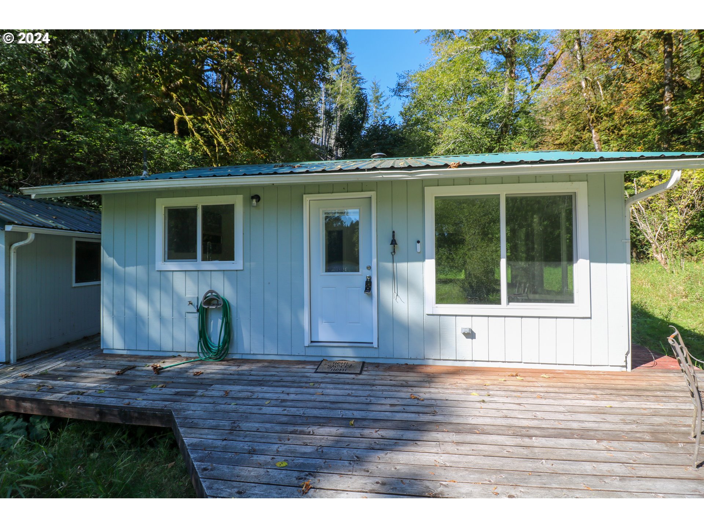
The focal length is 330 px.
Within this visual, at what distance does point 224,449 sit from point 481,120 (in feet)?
39.7

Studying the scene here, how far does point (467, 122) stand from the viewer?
1136cm

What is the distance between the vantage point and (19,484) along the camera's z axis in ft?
6.61

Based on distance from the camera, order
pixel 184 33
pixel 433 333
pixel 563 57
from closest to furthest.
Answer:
pixel 433 333
pixel 184 33
pixel 563 57

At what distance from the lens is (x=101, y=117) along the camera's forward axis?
26.4 ft

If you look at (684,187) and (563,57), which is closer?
(684,187)

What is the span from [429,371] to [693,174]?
336 inches

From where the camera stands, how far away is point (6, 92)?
20.9 feet

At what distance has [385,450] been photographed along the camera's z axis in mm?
2086

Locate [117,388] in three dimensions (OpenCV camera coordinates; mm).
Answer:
(-2233, 1187, 3156)

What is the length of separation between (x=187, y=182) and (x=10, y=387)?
2665 mm

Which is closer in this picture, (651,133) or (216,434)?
(216,434)

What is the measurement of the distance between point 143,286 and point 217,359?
4.42ft

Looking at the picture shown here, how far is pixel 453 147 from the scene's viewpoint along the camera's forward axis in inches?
448

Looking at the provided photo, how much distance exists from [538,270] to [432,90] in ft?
37.2

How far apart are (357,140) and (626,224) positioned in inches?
495

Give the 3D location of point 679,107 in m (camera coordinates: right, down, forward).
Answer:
(8.65, -4.13, 8.75)

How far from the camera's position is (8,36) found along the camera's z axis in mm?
6004

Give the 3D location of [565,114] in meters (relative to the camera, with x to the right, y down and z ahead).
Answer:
(7.01, -4.90, 10.84)

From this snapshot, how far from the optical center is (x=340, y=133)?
1570 centimetres

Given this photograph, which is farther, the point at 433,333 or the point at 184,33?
the point at 184,33

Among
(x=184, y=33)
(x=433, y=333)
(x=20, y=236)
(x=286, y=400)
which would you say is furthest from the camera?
(x=184, y=33)

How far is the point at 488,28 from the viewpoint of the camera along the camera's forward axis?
2951 millimetres
